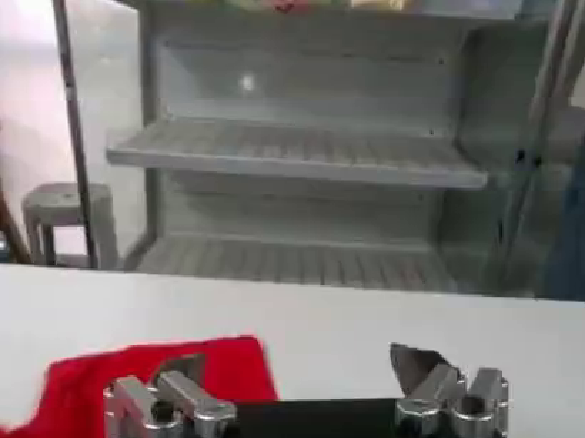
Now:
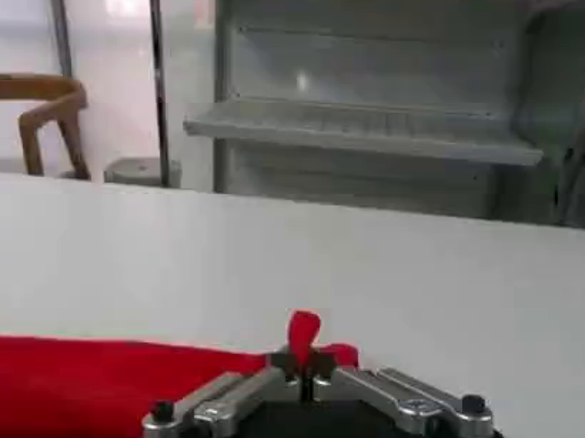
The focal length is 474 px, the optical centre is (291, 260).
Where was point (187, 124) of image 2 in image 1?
[112, 154]
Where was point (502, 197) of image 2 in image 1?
[447, 217]
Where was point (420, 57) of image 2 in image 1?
[359, 75]
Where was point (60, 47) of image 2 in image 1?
out of view
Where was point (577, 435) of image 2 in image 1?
out of view
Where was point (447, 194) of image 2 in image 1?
[393, 214]
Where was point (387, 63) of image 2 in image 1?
[325, 81]
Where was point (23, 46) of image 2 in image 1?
out of view
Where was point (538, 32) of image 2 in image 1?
[477, 49]
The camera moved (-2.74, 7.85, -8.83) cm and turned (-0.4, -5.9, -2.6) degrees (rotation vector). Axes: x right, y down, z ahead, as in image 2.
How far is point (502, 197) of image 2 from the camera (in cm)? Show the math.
Match in image 1: (447, 217)
Lens distortion: small
Corrected for the turn = (447, 217) rotated by (0.4, 5.9, 2.6) degrees = (505, 220)
Parallax in y = 220 - 197 = 23 px
Pixels from centre = 220 - 260 = -40 px
Depth = (focal length * move down - pixels from centre * move ahead) / parallax = (474 * 7.85 - (-40) * (-8.83)) / 23 = (3720.9 - 353.2) / 23 = 3367.7 / 23 = 146.4 cm
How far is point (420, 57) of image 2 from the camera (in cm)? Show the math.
Match in image 1: (359, 75)
Lens distortion: small
Corrected for the turn = (359, 75) rotated by (0.4, 5.9, 2.6) degrees = (419, 72)
Parallax in y = 72 - 57 = 15 px
Pixels from centre = 72 - 260 = -188 px
Depth = (focal length * move down - pixels from centre * move ahead) / parallax = (474 * 7.85 - (-188) * (-8.83)) / 15 = (3720.9 - 1660.04) / 15 = 2060.86 / 15 = 137.4 cm
